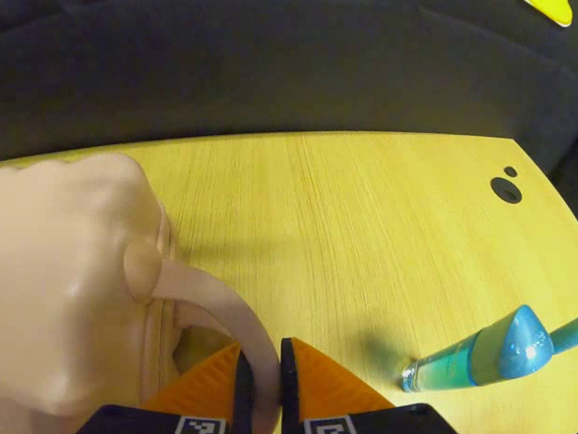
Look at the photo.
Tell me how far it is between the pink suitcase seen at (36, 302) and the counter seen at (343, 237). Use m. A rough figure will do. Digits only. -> 0.27
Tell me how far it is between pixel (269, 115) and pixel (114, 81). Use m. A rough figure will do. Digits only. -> 0.20
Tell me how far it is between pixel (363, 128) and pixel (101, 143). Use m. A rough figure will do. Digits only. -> 0.37
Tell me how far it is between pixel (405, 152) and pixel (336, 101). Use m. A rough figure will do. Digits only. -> 0.13
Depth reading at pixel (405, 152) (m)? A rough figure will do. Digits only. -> 0.40
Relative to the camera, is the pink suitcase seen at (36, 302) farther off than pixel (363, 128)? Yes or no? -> no
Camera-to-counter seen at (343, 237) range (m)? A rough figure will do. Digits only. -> 0.31
